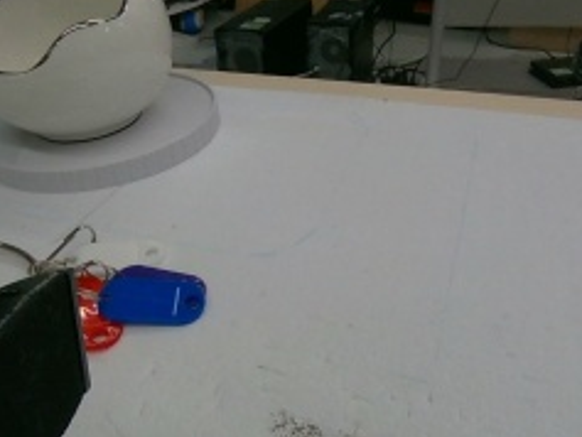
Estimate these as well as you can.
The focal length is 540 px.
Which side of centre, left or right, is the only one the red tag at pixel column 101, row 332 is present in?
left
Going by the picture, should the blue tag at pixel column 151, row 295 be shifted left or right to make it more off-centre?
left
